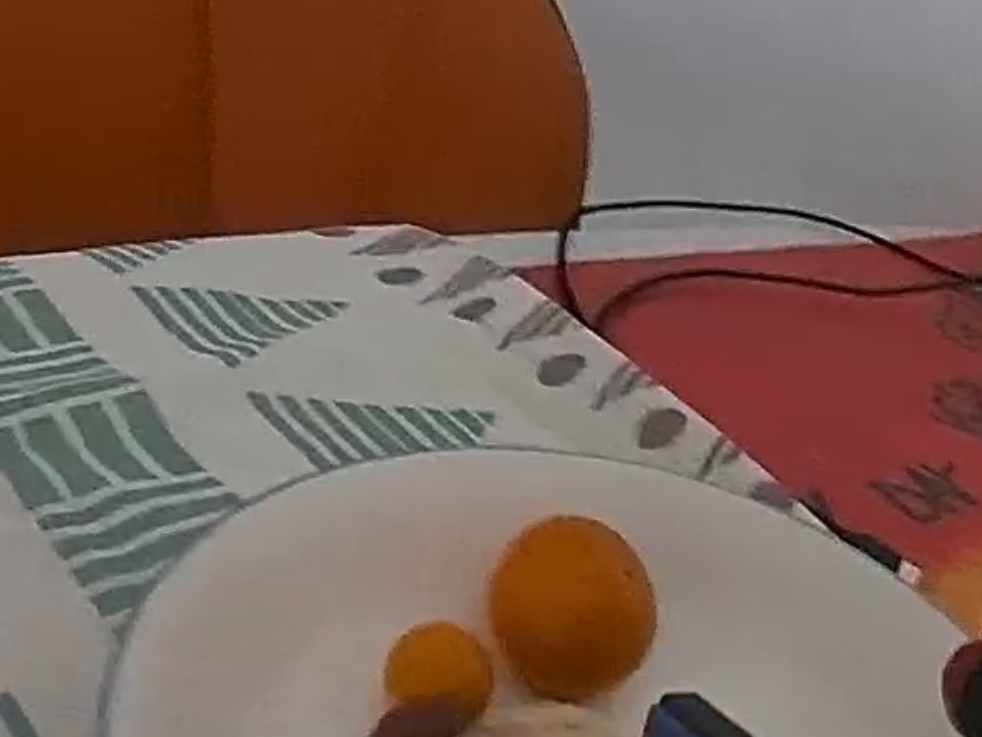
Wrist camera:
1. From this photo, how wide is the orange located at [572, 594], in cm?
About 3.7 centimetres, judging by the image.
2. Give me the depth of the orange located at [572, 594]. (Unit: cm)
27.0 centimetres from the camera.
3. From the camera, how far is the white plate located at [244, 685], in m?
About 0.247 metres.
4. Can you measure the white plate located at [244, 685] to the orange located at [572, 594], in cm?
About 7.6 centimetres.
